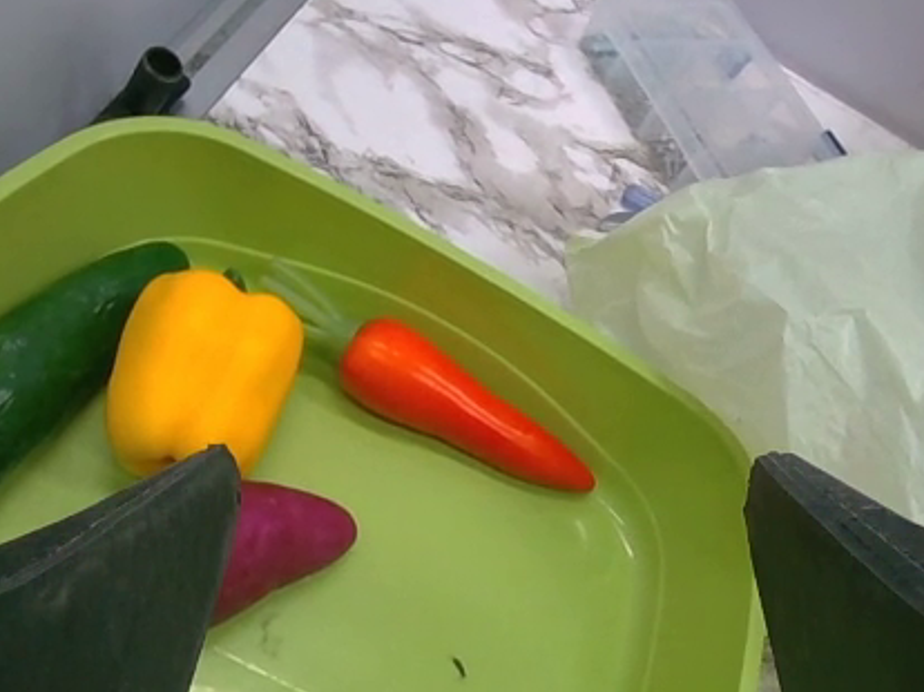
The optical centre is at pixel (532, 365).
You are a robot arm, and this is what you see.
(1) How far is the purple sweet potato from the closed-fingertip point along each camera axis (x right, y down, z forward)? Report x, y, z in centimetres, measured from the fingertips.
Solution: (-9.1, 4.9, 20.4)
